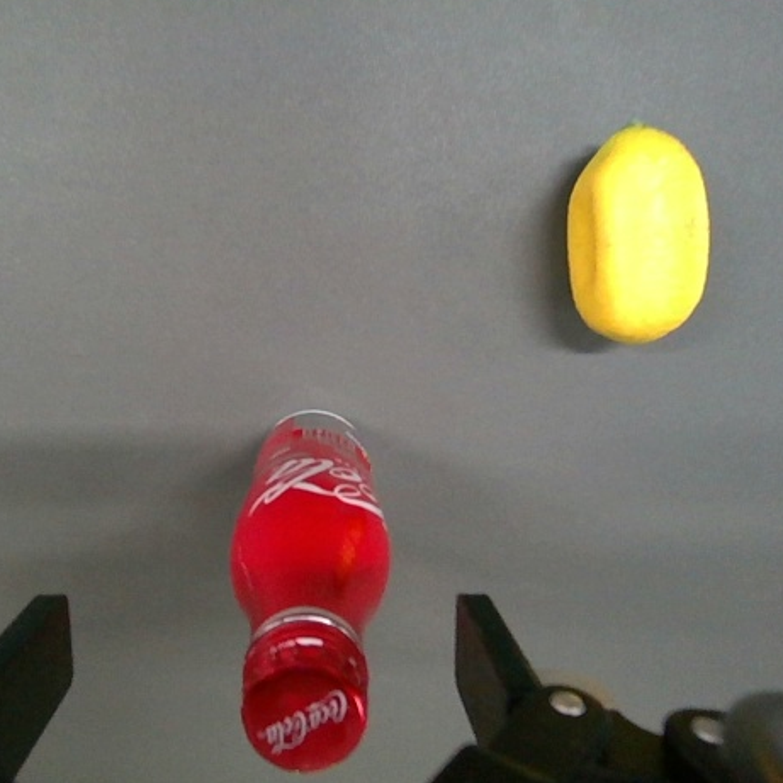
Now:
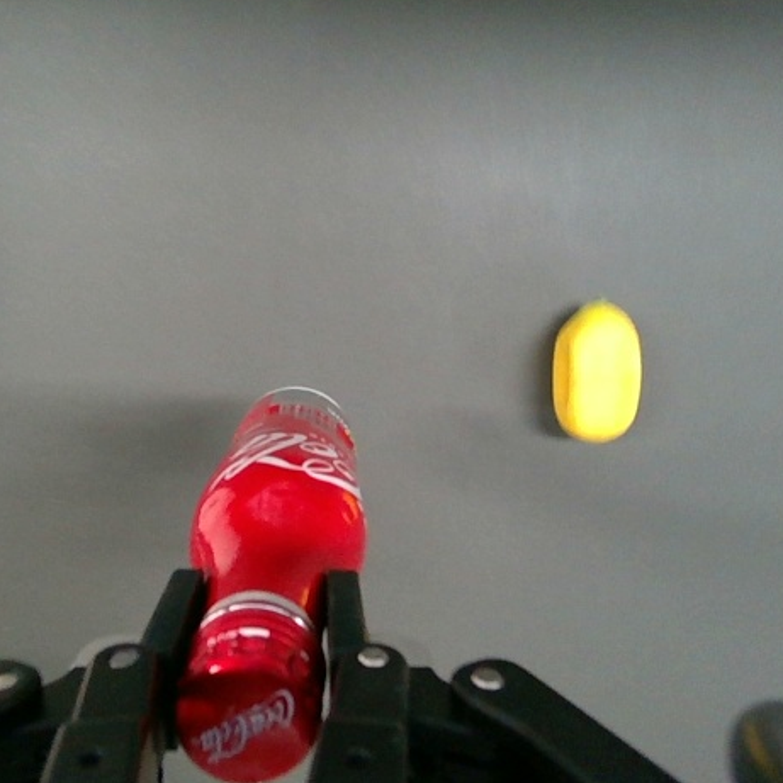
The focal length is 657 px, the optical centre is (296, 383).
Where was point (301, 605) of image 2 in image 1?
moved
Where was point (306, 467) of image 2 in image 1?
moved
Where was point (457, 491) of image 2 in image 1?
[441, 444]
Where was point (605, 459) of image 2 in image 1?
[658, 380]
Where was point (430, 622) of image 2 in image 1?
[418, 646]
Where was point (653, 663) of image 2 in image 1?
[754, 687]
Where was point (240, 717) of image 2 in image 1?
moved
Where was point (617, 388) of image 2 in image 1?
[673, 249]
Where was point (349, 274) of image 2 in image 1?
[251, 124]
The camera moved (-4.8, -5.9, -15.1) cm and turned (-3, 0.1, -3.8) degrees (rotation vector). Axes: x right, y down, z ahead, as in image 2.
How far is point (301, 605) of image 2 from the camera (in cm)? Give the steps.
Same point in image 1: it moved, so can't triangulate
Depth by eye ~ 13.6 cm
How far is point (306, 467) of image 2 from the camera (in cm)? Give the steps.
Same point in image 1: it moved, so can't triangulate
Depth by eye ~ 17.4 cm
